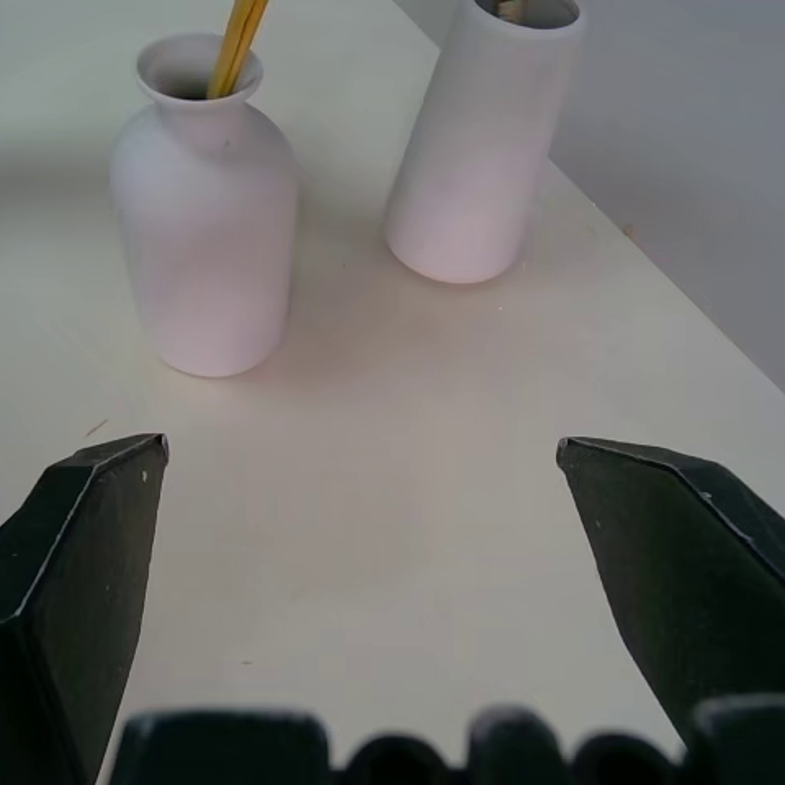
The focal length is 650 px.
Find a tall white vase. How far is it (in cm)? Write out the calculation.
Position in the image: (483, 148)
Endpoints: (419, 115), (546, 152)
Apparent size = sqrt((546 - 419)**2 + (152 - 115)**2) = 132 px
True size ~ 6.5 cm
Distance from the camera = focal length * true size / apparent size = 650 * 6.5 / 132 = 32.0 cm
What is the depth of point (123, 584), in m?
0.08
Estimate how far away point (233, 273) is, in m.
0.26
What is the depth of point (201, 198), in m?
0.24
